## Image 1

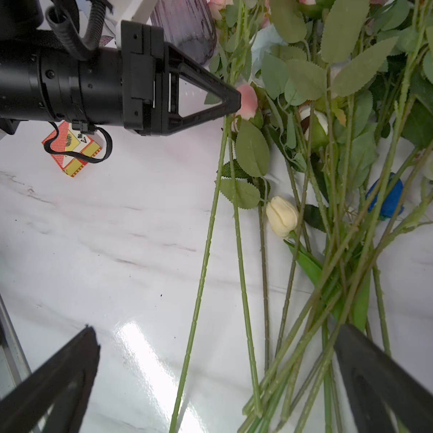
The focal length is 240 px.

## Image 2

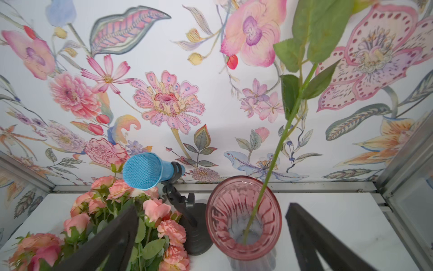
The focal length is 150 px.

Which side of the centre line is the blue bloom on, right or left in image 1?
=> right
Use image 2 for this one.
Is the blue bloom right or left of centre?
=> left
